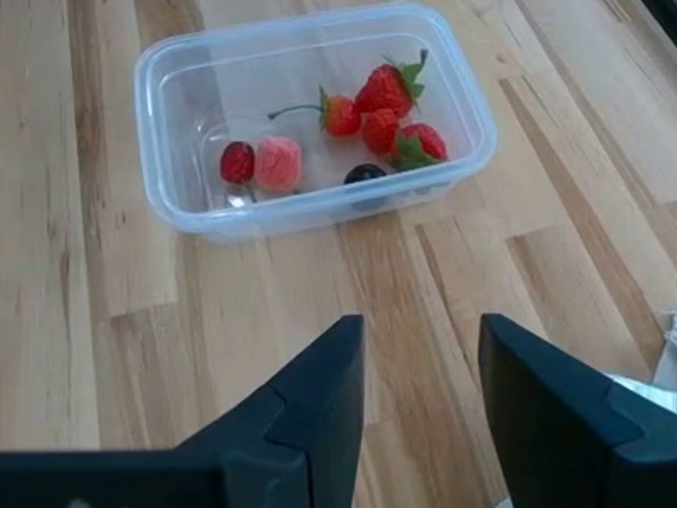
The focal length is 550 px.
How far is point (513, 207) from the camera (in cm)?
32.1
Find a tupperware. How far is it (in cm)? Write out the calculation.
Pixel: (333, 207)
Edge pixels: (139, 149), (481, 92)
Apparent size = sqrt((481 - 139)**2 + (149 - 92)**2) = 347 px
Physical size ~ 18.1 cm
Distance = focal length * physical size / apparent size = 550 * 18.1 / 347 = 28.7 cm
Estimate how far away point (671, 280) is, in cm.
30.7
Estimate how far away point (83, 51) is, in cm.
35.1
